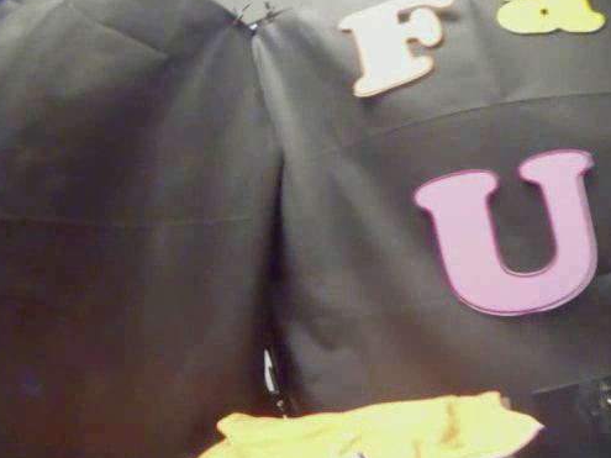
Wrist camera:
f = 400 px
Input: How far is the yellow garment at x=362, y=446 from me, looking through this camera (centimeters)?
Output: It's about 32.3cm away.
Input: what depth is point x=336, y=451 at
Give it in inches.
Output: The depth is 12.7in.
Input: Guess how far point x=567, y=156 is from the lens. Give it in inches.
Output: Close to 22.1in.
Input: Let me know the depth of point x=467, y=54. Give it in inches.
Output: 27.3in from the camera.
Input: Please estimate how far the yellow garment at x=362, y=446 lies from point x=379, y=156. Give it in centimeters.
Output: approx 57.4cm
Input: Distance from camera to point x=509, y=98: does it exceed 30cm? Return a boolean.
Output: True
